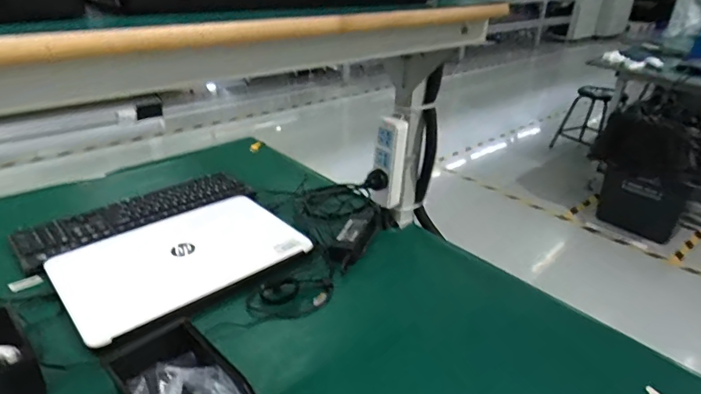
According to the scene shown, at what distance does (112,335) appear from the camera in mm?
630

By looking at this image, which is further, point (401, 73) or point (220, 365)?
point (401, 73)

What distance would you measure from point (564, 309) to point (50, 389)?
726 mm

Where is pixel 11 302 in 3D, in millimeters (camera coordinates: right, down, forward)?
(-493, 154, 677)

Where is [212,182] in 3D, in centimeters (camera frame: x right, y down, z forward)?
(-30.6, -3.3, 102.8)

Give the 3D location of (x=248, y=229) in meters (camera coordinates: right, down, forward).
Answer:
(-0.186, 0.059, 0.846)

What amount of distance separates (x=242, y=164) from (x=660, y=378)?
97.0cm

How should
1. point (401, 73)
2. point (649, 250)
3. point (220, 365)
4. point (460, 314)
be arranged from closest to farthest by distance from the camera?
point (220, 365), point (460, 314), point (401, 73), point (649, 250)

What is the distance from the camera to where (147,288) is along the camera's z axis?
0.726 meters

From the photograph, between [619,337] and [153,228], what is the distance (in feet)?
2.607

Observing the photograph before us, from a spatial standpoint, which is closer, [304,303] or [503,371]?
[503,371]

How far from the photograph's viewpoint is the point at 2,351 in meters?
0.557

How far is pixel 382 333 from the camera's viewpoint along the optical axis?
65.7 centimetres

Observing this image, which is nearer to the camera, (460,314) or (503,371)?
(503,371)

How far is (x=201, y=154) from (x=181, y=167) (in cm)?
6.6

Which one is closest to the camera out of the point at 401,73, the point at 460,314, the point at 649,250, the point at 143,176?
the point at 460,314

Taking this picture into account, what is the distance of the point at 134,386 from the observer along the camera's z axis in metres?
0.522

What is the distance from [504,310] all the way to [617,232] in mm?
2204

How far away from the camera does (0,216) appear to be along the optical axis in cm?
132.4

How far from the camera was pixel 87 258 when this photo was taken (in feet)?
2.538

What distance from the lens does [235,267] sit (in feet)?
2.547

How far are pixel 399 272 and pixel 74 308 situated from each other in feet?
1.606

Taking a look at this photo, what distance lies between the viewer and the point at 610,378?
611mm
